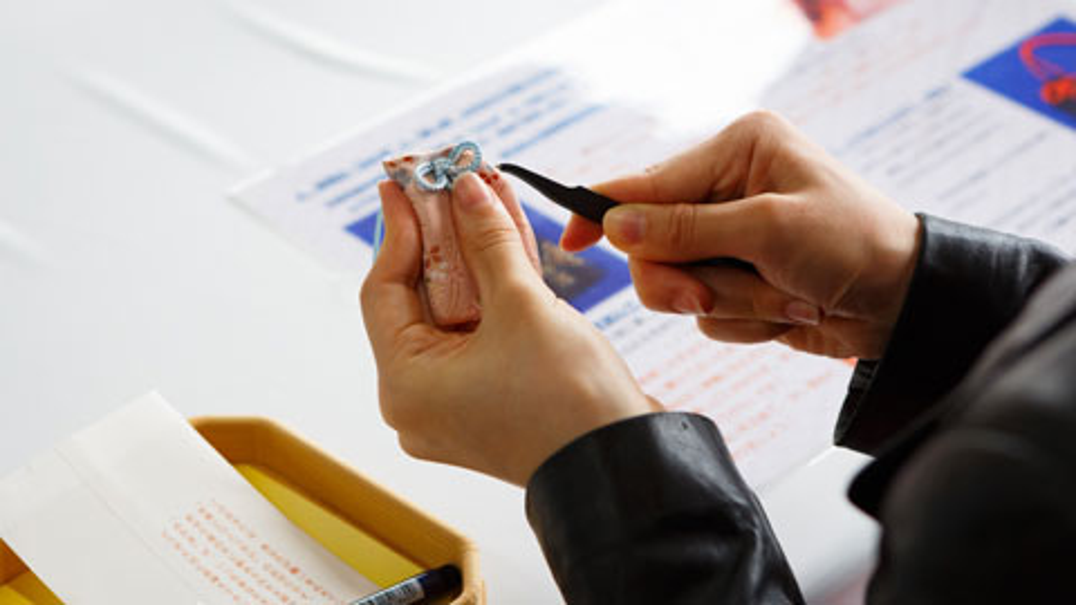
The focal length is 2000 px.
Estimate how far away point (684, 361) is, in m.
0.829
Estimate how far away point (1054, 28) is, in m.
1.010
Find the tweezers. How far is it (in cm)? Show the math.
Location: (597, 207)
Opposite edges: (498, 164), (756, 272)
Size in pixels = sqrt((756 - 498)**2 + (272 - 164)**2) = 280 px
True size ~ 10.5 cm
Distance from the camera = focal length * true size / size in pixels = 2000 * 10.5 / 280 = 75.0 cm
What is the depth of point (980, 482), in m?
0.507
